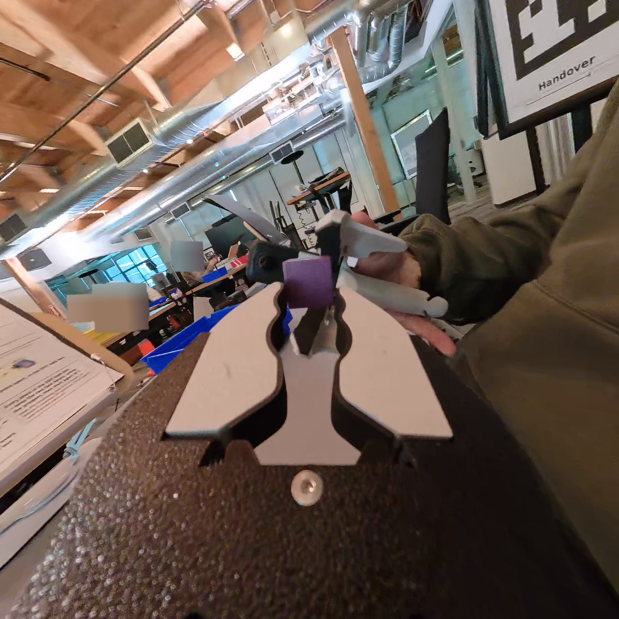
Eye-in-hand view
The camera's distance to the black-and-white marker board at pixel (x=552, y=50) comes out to 440 millimeters.
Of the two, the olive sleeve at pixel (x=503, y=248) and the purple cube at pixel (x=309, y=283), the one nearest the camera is the purple cube.
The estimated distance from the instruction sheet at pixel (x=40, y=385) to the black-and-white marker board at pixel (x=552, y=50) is 1013 millimeters.
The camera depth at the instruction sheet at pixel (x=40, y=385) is 416 millimeters.
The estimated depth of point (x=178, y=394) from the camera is 71 millimeters.
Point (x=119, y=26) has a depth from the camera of 2699 millimeters.
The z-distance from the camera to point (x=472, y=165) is 4789 millimeters.
